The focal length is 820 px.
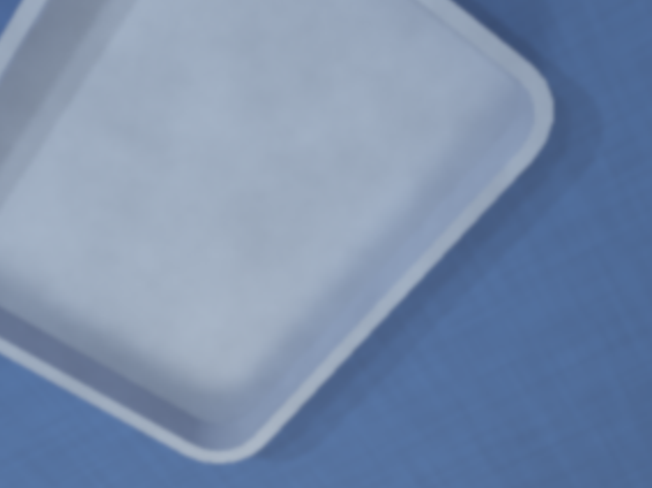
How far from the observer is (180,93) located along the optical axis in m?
0.339

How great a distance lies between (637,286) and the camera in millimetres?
406

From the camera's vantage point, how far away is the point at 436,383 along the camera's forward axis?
0.423 m

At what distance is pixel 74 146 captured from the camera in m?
0.345

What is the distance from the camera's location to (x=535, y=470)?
0.454 meters

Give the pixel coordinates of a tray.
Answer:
(210, 146)

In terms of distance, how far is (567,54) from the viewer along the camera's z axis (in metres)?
0.351

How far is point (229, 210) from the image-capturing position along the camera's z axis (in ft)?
1.199
